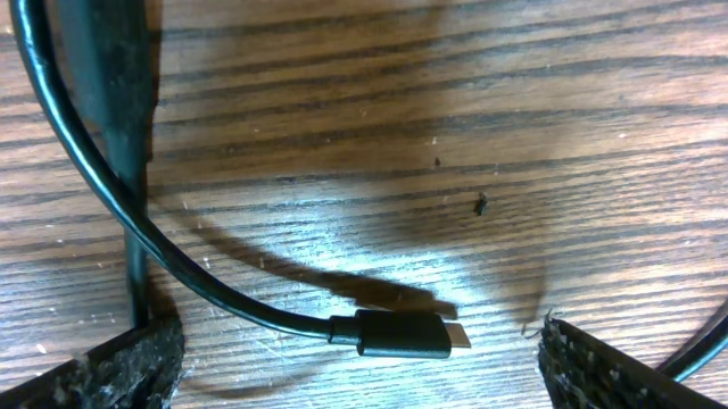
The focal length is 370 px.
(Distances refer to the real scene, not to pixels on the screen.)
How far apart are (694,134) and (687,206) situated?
18 millimetres

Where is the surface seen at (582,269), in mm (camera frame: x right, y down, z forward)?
(56, 17, 95)

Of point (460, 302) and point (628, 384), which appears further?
point (460, 302)

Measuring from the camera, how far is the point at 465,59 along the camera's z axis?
7.1 cm

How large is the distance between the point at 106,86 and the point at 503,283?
0.319 ft

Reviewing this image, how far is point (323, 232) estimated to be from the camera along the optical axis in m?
0.09

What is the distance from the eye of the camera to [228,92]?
0.07 m

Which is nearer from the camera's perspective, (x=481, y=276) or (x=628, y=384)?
(x=628, y=384)

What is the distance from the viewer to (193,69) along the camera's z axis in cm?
6.9

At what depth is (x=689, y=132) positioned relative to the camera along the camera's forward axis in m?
0.08

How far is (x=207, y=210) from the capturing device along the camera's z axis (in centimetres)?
8.2

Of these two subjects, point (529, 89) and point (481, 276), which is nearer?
point (529, 89)

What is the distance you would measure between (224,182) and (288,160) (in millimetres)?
15

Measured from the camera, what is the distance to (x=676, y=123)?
7.8cm

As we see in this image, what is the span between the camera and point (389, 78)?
7.1 centimetres

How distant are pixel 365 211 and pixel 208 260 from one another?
39 millimetres

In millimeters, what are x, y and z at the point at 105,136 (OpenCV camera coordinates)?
(-51, -13, 72)
